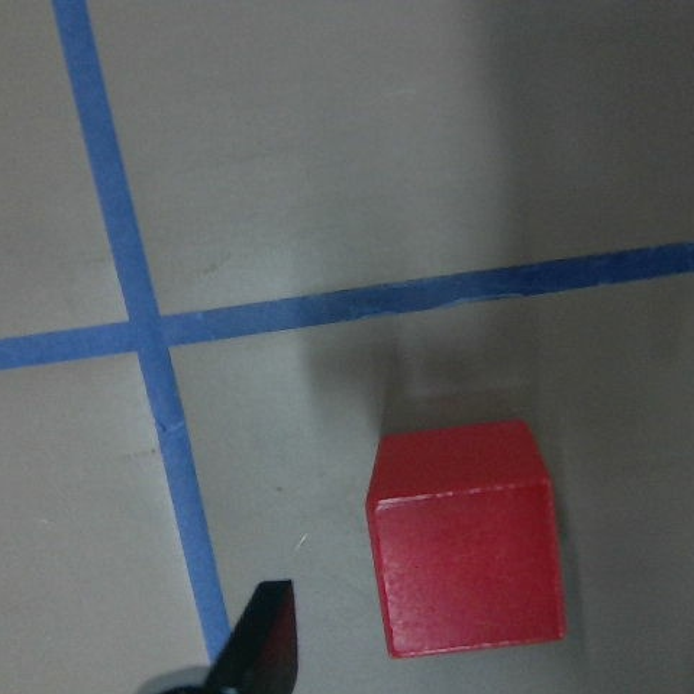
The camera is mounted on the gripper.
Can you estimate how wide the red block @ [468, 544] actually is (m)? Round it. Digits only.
0.05
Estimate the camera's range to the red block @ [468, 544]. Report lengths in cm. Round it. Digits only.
18
